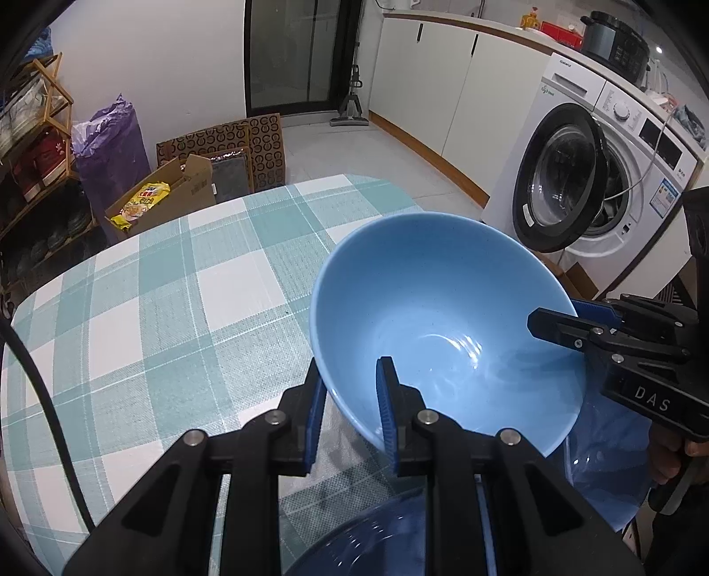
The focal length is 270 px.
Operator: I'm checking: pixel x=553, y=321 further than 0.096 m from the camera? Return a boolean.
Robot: True
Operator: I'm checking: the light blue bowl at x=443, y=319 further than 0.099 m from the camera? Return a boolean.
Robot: True
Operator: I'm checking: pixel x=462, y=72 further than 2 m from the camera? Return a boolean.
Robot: False
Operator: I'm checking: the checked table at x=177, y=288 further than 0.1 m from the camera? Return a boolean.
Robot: True
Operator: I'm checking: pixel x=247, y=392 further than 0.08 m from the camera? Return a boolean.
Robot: True
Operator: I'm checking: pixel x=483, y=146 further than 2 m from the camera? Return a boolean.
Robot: False
